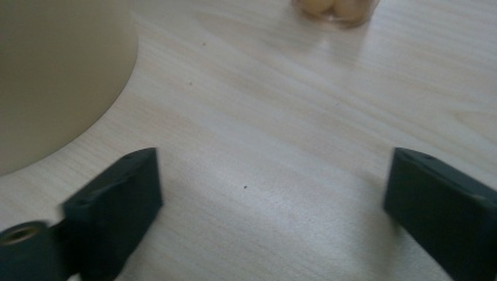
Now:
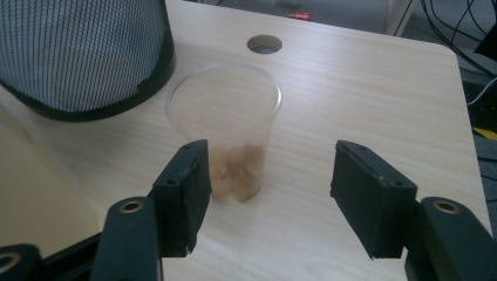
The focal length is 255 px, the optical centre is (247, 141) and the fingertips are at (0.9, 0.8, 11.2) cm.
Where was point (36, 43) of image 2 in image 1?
out of view
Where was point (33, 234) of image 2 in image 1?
out of view
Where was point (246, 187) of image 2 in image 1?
[358, 7]
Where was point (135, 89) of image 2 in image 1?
out of view
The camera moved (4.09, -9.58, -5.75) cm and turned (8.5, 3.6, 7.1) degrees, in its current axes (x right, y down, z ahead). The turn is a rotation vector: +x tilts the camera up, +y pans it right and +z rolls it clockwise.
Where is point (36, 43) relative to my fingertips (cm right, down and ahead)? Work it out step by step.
In image 1: out of view, so can't triangulate
Depth by eye ≈ 19.8 cm
Right of the camera = (x − centre x) × depth ÷ focal length = (36 − 247) × 19.8 ÷ 255 = -16.4 cm
Down from the camera = (y − centre y) × depth ÷ focal length = (43 − 141) × 19.8 ÷ 255 = -7.6 cm
From the fingertips = (right, down, depth) − fingertips = (-16.4, -7.6, 19.8) − (0.9, 0.8, 11.2) = (-17.3, -8.4, 8.6) cm
Between the fingers? no
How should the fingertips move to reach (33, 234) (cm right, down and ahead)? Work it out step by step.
In image 1: out of view, so can't triangulate
Depth by eye ≈ 13.8 cm
Right of the camera = (x − centre x) × depth ÷ focal length = (33 − 247) × 13.8 ÷ 255 = -11.6 cm
Down from the camera = (y − centre y) × depth ÷ focal length = (234 − 141) × 13.8 ÷ 255 = 5.0 cm
From the fingertips = (right, down, depth) − fingertips = (-11.6, 5.0, 13.8) − (0.9, 0.8, 11.2) = (-12.5, 4.2, 2.6) cm
Between the fingers? no
